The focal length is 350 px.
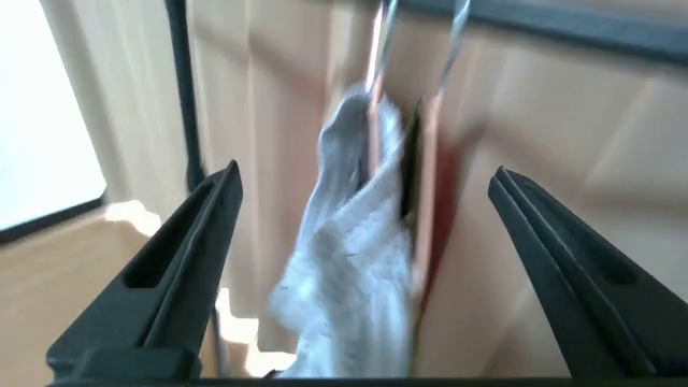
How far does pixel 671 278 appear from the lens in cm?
32.0

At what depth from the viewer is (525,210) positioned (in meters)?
0.15

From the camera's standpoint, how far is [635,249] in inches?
12.97

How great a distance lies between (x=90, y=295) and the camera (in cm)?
128.9
